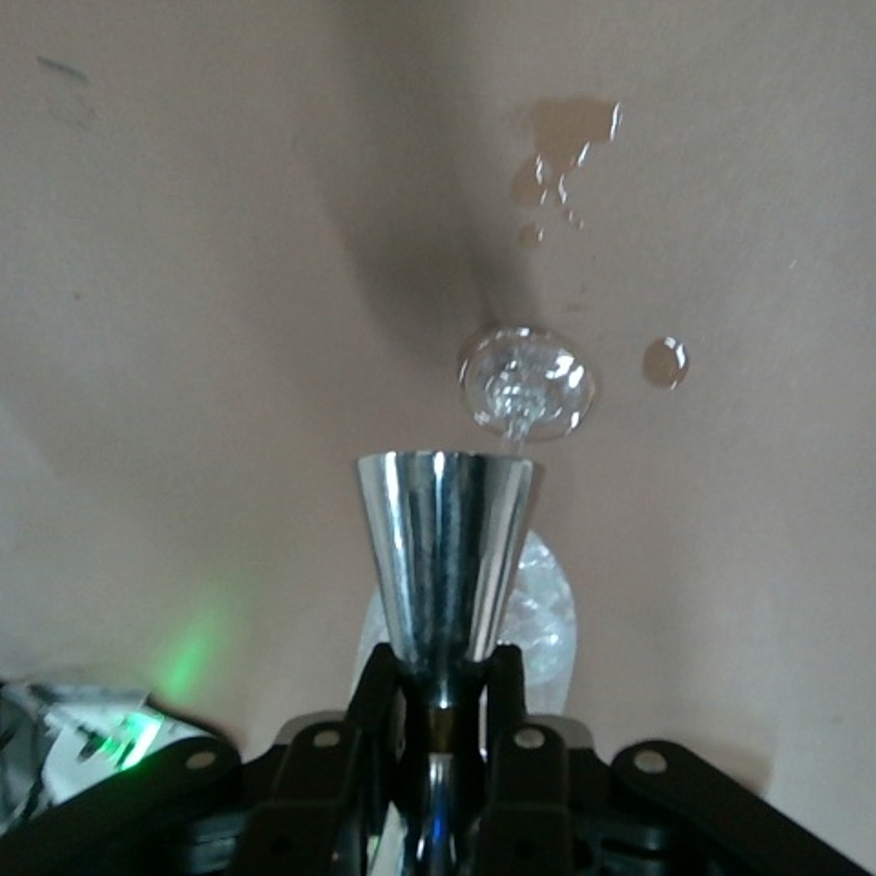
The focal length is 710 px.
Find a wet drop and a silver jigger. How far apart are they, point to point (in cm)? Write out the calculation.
Wet drop: pixel (663, 364), depth ≈ 33.3 cm
Silver jigger: pixel (444, 511), depth ≈ 13.4 cm
Difference across the image ≈ 10.4 cm
Depth difference = 33.3 − 13.4 = 19.9 cm
Distance = √(difference across the image² + depth difference²) = √(10.4² + 19.9²) = 22.5 cm
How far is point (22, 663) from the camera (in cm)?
73.5
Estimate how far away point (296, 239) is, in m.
0.321
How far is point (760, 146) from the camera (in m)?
0.258
